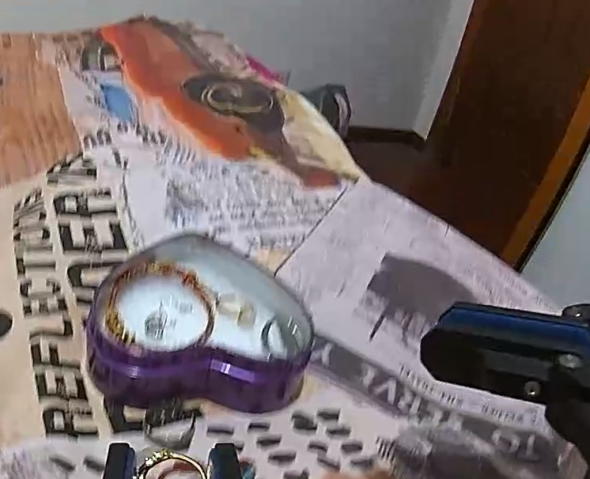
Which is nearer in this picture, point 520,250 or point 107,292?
point 107,292

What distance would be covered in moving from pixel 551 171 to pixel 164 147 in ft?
3.476

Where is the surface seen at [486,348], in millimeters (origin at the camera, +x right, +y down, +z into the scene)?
(57, 29, 132)

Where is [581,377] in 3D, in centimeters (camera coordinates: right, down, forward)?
(7.7, 3.0, 10.7)

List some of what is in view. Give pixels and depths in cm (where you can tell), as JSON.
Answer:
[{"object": "wooden door", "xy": [563, 33]}, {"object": "purple heart-shaped tin", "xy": [256, 380], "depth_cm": 19.7}]

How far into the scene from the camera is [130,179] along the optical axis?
13.17 inches

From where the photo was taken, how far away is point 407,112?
2286 millimetres

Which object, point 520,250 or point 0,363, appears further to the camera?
point 520,250

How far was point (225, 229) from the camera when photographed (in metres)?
0.324

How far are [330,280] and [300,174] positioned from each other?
0.139 metres

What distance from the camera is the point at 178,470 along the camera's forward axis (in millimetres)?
169

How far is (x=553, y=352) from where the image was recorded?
0.399 feet

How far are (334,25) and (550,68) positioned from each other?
0.873 m

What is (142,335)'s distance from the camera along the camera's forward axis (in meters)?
0.196

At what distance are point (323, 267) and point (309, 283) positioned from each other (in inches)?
0.86

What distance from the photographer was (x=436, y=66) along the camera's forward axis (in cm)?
217.2

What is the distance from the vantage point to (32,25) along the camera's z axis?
118.6 centimetres

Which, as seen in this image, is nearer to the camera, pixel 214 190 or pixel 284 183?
pixel 214 190
